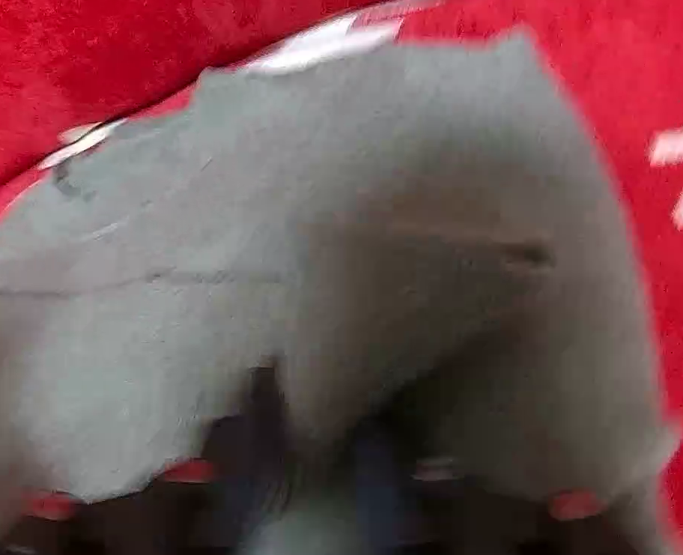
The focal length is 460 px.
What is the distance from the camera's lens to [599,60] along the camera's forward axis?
0.17 m

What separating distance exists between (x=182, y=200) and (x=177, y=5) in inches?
4.31

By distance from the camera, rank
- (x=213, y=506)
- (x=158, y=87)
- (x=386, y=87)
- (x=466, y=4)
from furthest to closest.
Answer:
(x=158, y=87) > (x=466, y=4) > (x=386, y=87) > (x=213, y=506)

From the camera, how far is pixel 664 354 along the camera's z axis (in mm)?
110

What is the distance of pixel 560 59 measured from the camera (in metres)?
0.18

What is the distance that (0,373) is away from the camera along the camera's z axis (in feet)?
0.59

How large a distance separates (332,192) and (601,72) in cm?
13.3

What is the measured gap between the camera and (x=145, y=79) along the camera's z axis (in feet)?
0.81

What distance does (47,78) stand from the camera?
0.738 ft

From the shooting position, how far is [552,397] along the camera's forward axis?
10.6cm

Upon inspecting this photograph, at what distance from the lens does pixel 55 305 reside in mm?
196

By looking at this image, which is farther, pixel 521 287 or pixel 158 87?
pixel 158 87

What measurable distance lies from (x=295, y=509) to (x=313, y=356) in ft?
0.15

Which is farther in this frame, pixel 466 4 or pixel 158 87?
pixel 158 87

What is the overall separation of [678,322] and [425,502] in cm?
9.7

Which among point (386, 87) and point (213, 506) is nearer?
point (213, 506)

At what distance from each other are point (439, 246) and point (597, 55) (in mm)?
132

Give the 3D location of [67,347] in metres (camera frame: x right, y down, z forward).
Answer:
(-0.121, 0.032, 0.178)

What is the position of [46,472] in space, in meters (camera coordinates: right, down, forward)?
(-0.120, 0.082, 0.149)

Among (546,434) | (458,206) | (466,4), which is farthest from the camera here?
(466,4)

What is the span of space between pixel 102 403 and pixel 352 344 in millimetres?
102

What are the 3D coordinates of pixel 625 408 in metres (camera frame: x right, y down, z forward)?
(0.071, 0.033, 0.096)

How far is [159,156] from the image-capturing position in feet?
0.73
